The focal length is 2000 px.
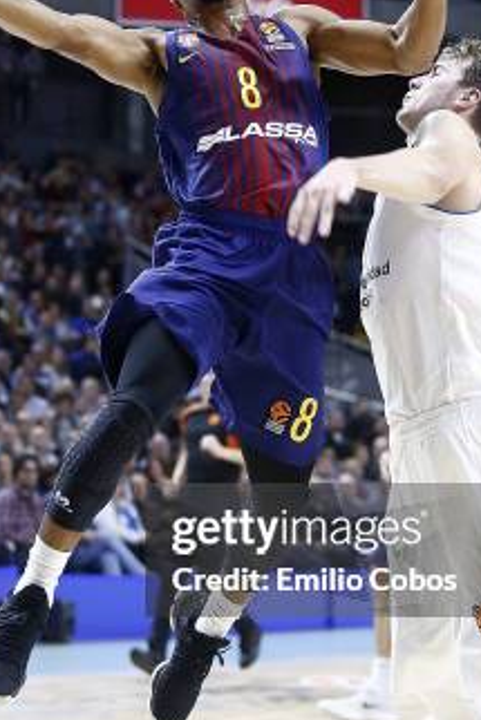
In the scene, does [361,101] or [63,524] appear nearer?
[63,524]

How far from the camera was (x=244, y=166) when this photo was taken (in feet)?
16.7

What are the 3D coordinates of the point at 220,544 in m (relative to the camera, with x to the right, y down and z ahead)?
(-0.07, 0.66, 7.13)

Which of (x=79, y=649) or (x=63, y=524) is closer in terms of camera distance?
(x=63, y=524)

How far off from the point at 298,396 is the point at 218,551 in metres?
1.36

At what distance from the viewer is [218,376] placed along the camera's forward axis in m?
5.17

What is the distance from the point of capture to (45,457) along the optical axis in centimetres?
1547

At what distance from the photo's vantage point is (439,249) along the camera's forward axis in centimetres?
511

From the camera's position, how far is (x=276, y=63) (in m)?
5.25

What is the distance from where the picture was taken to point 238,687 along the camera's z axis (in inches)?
487

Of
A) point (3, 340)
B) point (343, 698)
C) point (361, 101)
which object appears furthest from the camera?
point (361, 101)

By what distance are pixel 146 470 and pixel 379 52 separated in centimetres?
1106

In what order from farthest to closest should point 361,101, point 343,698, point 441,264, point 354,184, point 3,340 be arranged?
point 361,101, point 3,340, point 343,698, point 441,264, point 354,184

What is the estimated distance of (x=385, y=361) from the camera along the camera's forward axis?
5194 millimetres

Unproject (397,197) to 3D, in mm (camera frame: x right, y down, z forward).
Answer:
(374, -388, 4773)

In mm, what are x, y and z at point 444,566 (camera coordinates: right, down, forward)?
(520, 528, 5114)

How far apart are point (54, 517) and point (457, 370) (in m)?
1.11

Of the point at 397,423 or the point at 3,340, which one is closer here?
the point at 397,423

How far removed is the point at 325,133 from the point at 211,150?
47cm

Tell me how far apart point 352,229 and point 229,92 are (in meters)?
19.1

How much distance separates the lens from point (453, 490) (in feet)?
16.7

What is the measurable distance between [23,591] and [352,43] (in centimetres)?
175

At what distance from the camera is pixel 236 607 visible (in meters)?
5.21
